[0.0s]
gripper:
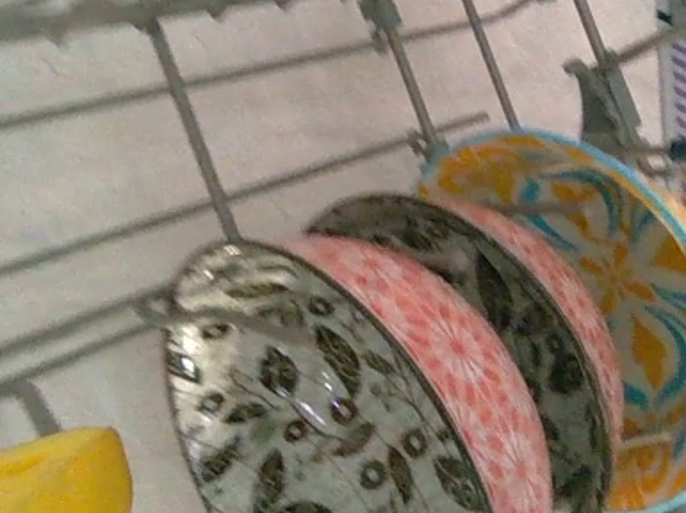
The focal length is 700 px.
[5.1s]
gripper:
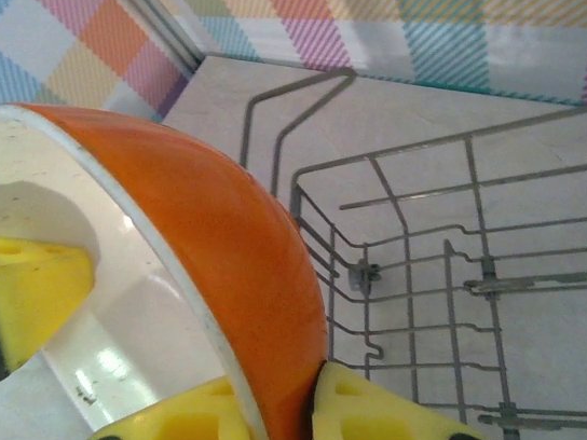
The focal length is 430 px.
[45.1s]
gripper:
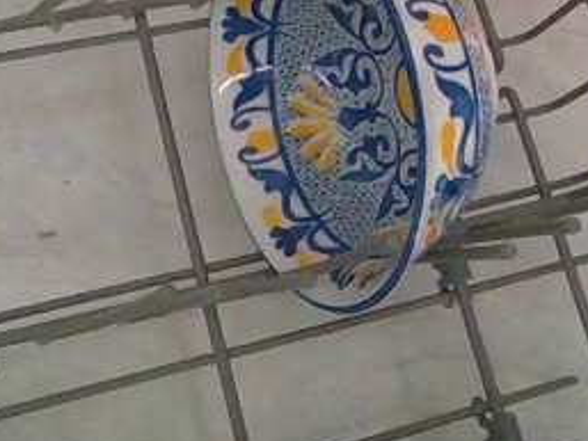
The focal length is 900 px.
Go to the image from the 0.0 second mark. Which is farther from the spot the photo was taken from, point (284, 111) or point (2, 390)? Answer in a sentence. Point (284, 111) is the farther one.
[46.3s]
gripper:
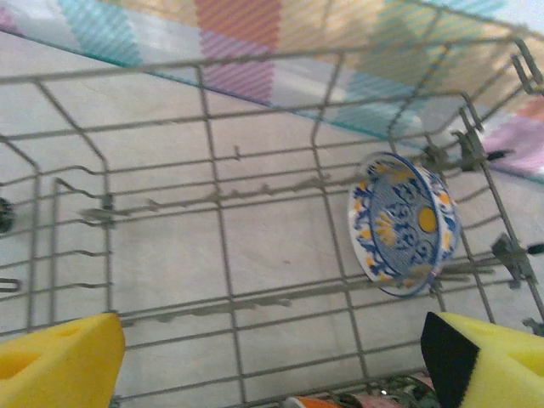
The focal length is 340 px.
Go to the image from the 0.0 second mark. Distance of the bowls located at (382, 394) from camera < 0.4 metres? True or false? True.
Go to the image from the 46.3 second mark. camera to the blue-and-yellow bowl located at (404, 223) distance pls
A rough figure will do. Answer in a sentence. I'd estimate 0.32 metres.
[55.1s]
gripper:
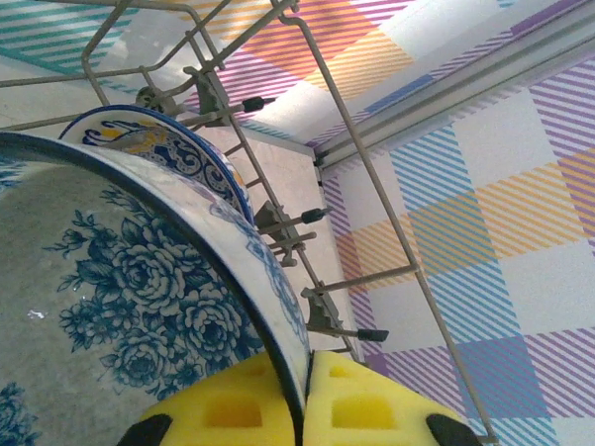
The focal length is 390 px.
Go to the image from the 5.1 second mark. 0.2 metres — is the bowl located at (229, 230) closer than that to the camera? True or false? True.
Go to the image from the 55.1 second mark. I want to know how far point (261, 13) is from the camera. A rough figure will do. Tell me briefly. 0.30 metres from the camera.
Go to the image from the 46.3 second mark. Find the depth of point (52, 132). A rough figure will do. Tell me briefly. Around 0.38 metres.
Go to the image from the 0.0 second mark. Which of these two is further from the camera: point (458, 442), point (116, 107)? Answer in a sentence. Point (116, 107) lies farther out.
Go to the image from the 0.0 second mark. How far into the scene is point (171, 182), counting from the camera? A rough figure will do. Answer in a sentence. It's 0.26 metres away.
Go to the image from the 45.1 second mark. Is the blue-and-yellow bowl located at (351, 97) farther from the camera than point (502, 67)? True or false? False.
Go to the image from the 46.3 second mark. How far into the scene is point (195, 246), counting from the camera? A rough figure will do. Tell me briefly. Somewhere near 0.36 metres.
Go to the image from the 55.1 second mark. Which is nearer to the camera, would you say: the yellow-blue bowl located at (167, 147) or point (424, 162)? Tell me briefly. Closer: the yellow-blue bowl located at (167, 147)
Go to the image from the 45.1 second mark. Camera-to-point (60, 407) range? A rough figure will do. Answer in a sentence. Its depth is about 0.32 metres.
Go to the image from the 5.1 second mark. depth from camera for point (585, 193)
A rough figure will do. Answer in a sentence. Point (585, 193) sits about 0.38 metres away.
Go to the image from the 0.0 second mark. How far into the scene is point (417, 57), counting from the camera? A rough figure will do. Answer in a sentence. I'd say 0.32 metres.
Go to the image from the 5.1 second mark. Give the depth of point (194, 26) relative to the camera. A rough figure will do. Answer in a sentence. That's 0.69 metres.
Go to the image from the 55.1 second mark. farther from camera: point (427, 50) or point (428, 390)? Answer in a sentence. Point (428, 390) is farther.
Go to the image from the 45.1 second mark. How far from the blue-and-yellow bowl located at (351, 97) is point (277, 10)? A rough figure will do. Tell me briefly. Close to 0.04 metres.
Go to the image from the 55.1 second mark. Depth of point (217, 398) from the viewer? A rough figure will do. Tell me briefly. Looks like 0.07 metres.
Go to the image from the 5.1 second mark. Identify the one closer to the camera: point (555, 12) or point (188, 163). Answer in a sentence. The closer one is point (188, 163).
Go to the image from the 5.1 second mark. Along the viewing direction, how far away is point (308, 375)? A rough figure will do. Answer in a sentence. I'd estimate 0.08 metres.
